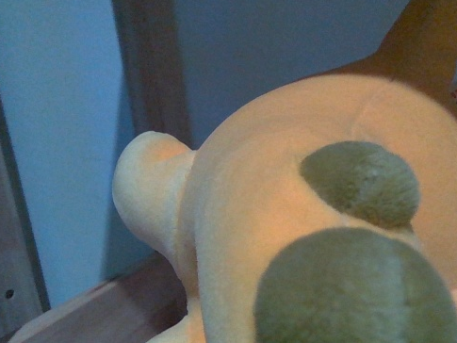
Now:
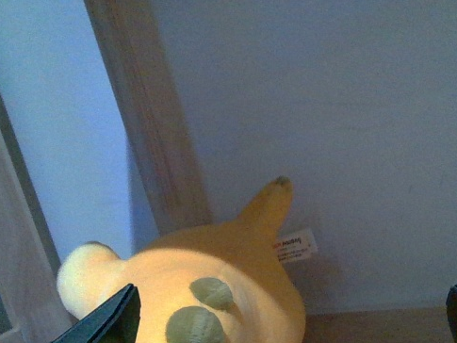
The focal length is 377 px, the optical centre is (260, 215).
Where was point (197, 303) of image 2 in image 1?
moved
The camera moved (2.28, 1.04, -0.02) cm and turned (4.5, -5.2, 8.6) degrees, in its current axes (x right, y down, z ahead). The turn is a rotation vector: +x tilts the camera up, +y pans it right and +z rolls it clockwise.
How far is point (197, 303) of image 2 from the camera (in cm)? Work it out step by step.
In image 1: it moved, so can't triangulate
Depth by eye ≈ 17.5 cm
